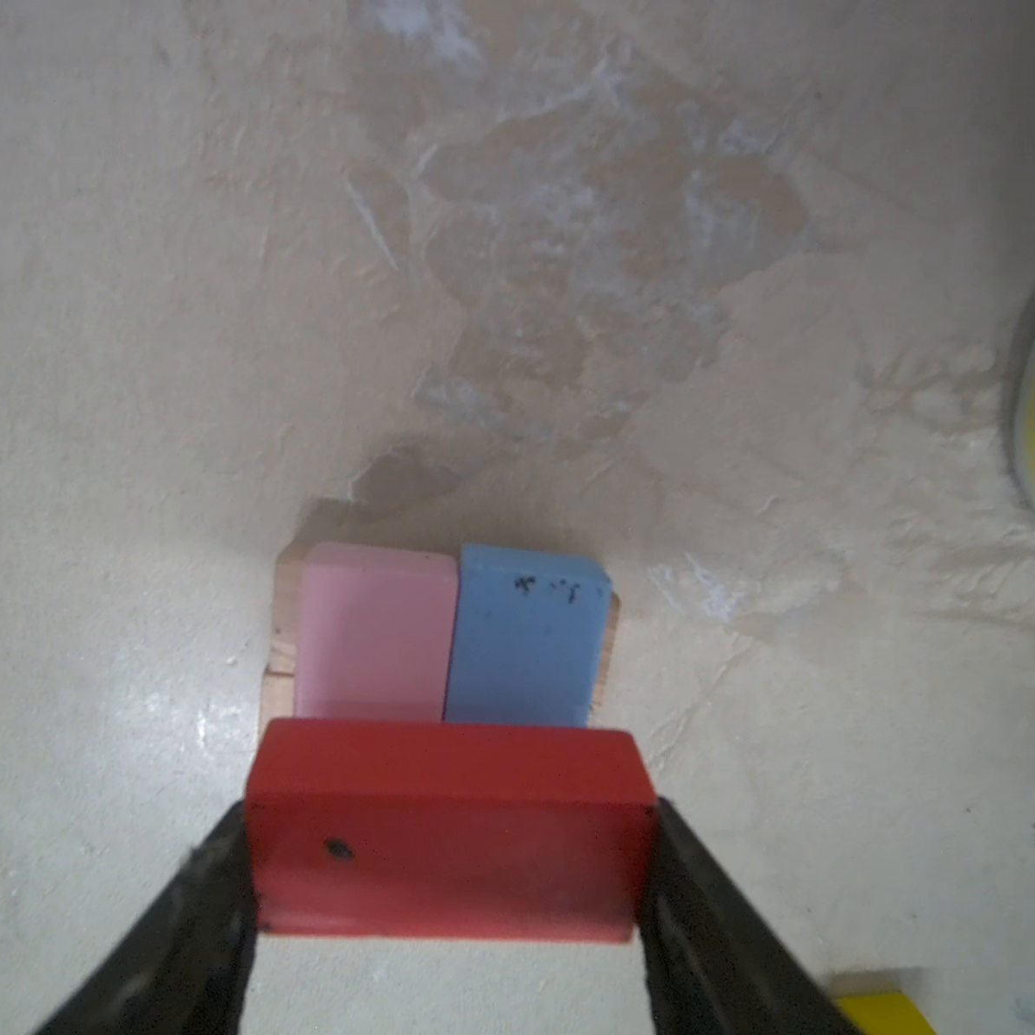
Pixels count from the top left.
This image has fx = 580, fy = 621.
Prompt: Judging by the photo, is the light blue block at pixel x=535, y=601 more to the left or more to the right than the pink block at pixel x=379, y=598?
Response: Right.

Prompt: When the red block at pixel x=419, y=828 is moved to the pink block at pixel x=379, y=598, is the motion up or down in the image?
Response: Up.

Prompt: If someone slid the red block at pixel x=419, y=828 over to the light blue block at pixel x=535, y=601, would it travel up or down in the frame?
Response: Up.

